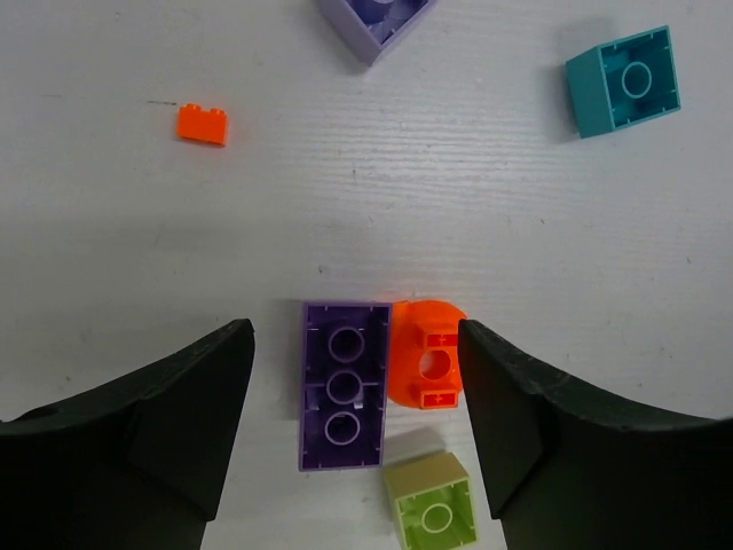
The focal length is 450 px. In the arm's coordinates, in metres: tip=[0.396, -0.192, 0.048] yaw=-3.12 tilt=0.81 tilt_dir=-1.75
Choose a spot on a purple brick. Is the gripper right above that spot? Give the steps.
Purple brick: at (340, 385)
Spot straight below the gripper: (347, 324)
Offset right in the picture ≈ -0.003 m
Offset up in the picture ≈ -0.024 m
Picture right, in the arm's axes = (cos(yaw), sin(yaw)) = (cos(-3.12), sin(-3.12)) = (-1.000, -0.022)
Picture up, in the arm's axes = (-sin(yaw), cos(yaw)) = (0.022, -1.000)
Move = offset right · picture right + offset up · picture up = -0.003 · (-1.000, -0.022) + (-0.024) · (0.022, -1.000) = (0.002, 0.024) m
New position = tip + move = (0.396, -0.192) + (0.002, 0.024) = (0.398, -0.168) m
Distance to move = √(0.002² + 0.024²) = 0.024 m
Lined up (within 0.02 m)? 0.024 ≥ 0.02, so no
